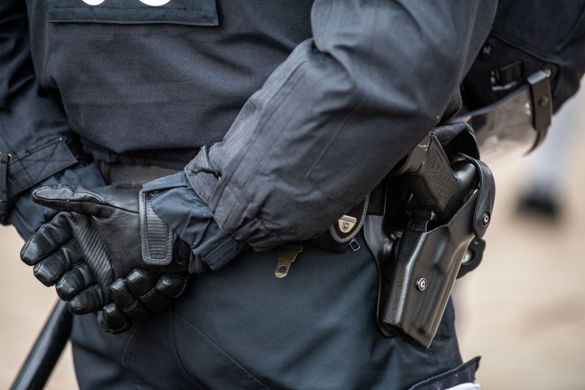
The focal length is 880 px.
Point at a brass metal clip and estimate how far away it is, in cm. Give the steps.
Position in the image: (287, 257)
Edges: (277, 276), (298, 241)
Apparent size = sqrt((298 - 277)^2 + (276 - 241)^2) = 41 px
True size: about 4.3 cm
Depth = focal length * true size / apparent size = 880 * 4.3 / 41 = 92.3 cm
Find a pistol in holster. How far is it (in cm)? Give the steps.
Position in the image: (428, 231)
Edges: (401, 337), (460, 122)
Apparent size = sqrt((460 - 401)^2 + (337 - 122)^2) = 223 px
True size: about 24.1 cm
Depth = focal length * true size / apparent size = 880 * 24.1 / 223 = 95.1 cm
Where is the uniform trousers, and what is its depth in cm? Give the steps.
Position in the image: (270, 333)
Edges: (71, 339), (451, 327)
Apparent size = sqrt((451 - 71)^2 + (339 - 327)^2) = 380 px
True size: about 40.5 cm
Depth = focal length * true size / apparent size = 880 * 40.5 / 380 = 93.8 cm
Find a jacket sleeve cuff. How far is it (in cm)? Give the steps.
Position in the image: (192, 220)
Edges: (156, 180), (229, 261)
Apparent size = sqrt((229 - 156)^2 + (261 - 180)^2) = 109 px
True size: about 11.0 cm
Depth = focal length * true size / apparent size = 880 * 11.0 / 109 = 88.8 cm
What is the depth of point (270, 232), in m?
0.850
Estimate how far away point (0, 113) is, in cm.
104.7
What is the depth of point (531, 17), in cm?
107.4
